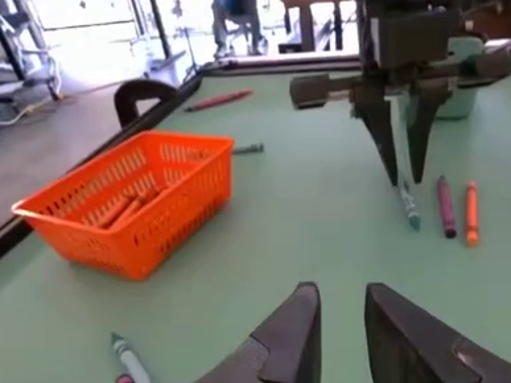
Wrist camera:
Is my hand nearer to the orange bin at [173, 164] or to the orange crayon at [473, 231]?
orange crayon
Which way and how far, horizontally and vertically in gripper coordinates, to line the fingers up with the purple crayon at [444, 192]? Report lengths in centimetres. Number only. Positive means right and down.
(+11.9, +4.6)
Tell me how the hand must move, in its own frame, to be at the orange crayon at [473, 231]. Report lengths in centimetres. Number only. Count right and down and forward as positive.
(+12.5, +6.2, +22.2)
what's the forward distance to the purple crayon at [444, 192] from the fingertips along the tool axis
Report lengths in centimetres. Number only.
28.5
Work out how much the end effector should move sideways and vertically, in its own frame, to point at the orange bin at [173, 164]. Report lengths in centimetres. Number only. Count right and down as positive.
(-14.7, +3.3)
